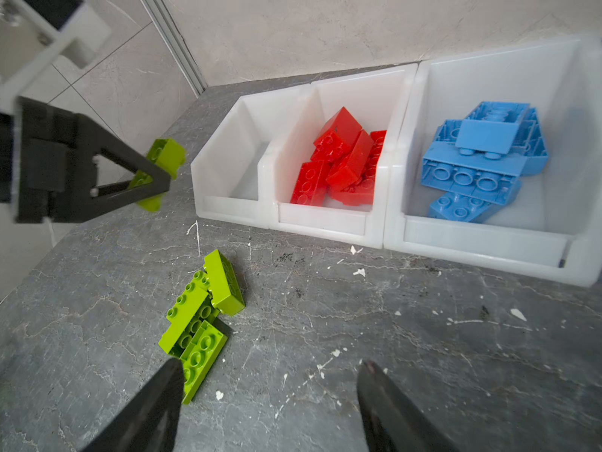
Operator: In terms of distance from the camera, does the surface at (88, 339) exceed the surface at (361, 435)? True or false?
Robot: True
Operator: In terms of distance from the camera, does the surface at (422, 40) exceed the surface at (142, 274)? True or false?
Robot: True
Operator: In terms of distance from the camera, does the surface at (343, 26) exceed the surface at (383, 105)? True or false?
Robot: True
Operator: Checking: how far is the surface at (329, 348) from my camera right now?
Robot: 8.7 inches
